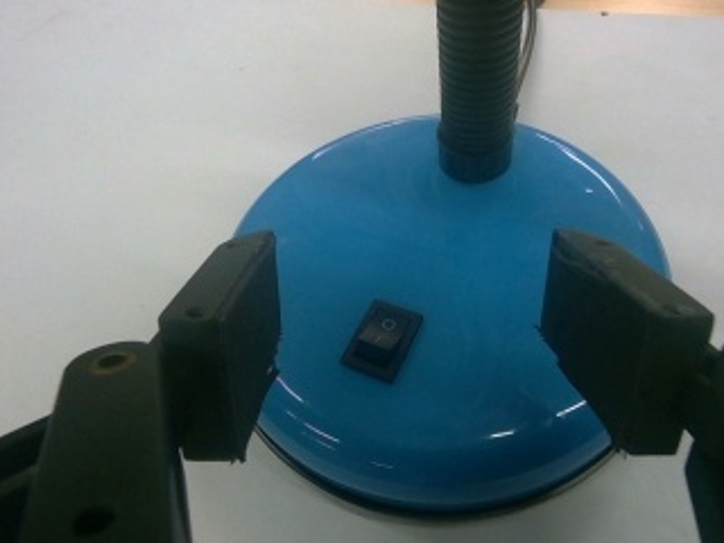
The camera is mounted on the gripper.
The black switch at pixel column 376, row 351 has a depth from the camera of 0.128 m.
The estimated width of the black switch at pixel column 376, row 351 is 0.014 m.
